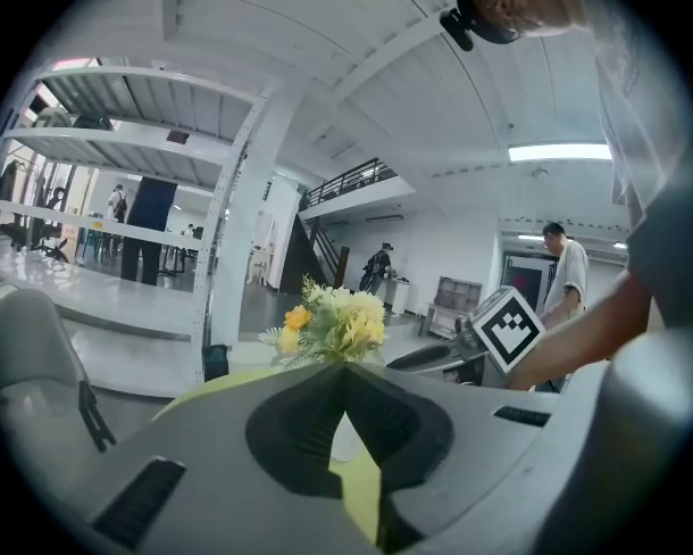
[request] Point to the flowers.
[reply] [331, 329]
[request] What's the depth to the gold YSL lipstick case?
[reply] not in view
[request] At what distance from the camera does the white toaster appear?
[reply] no white toaster in view
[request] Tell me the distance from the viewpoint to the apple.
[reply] not in the image
